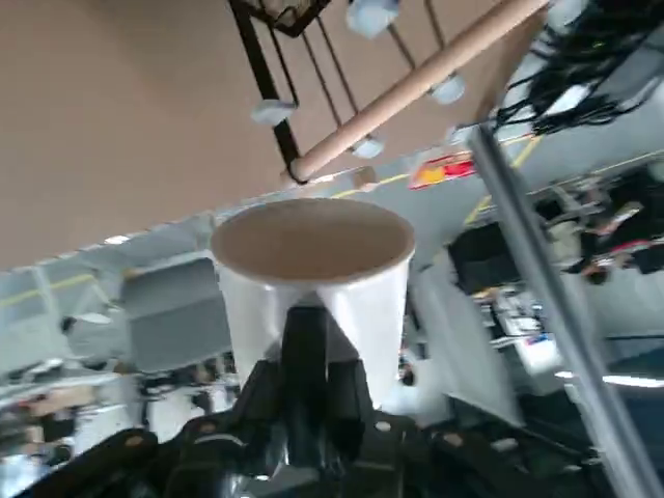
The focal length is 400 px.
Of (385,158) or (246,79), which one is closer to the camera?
(246,79)

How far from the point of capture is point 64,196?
1.678 ft

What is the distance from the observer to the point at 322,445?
0.116 m

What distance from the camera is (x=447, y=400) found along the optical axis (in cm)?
576.3

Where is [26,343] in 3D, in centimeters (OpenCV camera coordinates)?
(-145.5, 42.7, 187.3)

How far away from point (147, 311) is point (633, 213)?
16.010 feet

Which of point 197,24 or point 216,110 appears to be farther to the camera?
point 216,110

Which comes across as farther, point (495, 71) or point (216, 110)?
point (495, 71)

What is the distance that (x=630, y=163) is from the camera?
4153 mm

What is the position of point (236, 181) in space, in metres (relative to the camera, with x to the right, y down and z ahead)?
(-0.152, -0.111, 0.614)

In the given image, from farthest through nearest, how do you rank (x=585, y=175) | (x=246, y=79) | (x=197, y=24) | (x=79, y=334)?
(x=585, y=175) → (x=79, y=334) → (x=246, y=79) → (x=197, y=24)

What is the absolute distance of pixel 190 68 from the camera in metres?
0.383

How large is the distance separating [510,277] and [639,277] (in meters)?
1.592

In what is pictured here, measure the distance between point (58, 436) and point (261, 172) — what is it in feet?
9.063

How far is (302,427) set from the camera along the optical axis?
0.116 metres

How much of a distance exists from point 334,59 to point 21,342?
2.150 metres

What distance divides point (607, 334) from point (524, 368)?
112.8 centimetres

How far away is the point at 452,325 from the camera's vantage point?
540.3cm

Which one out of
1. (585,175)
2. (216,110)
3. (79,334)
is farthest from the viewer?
(585,175)

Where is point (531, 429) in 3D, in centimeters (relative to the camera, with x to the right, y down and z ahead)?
(234.6, 210.0, 475.2)

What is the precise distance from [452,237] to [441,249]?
0.467m

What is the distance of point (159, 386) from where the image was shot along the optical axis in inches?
195.22

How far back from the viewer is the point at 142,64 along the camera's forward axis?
36.2 centimetres
